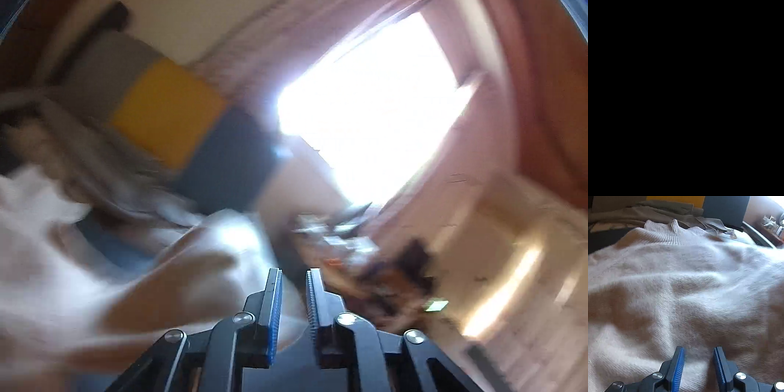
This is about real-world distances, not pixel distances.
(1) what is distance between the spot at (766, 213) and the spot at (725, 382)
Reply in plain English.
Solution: From the spot at (766, 213) to the spot at (725, 382) it is 1684mm.
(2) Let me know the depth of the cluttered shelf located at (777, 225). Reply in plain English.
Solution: The cluttered shelf located at (777, 225) appears at a camera distance of 1052mm.
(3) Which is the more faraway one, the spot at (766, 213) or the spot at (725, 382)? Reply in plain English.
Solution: Of the spot at (766, 213) and the spot at (725, 382), the more remote from the camera is the spot at (766, 213).
